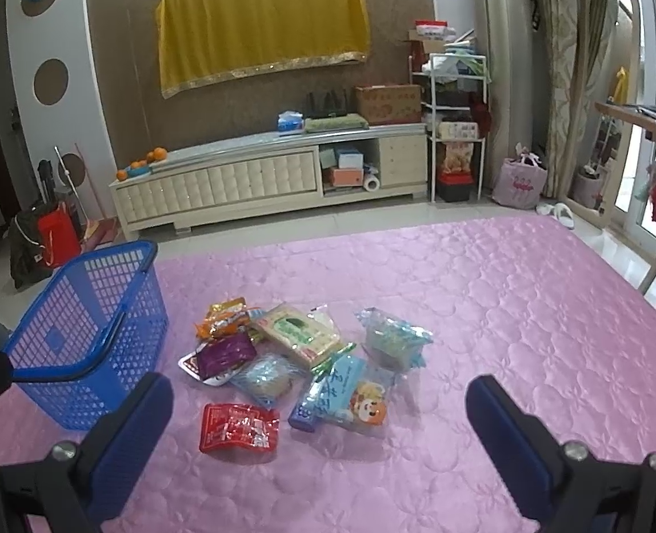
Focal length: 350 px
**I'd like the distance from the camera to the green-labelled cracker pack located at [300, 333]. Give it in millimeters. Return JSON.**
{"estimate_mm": 405}

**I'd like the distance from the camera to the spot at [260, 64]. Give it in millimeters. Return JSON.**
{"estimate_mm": 1593}

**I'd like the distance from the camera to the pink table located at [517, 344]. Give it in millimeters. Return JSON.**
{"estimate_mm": 383}

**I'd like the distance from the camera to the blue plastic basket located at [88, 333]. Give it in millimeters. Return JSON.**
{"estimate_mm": 438}

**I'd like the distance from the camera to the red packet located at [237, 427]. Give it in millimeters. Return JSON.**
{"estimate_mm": 314}

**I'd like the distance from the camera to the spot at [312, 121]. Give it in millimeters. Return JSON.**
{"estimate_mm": 1618}

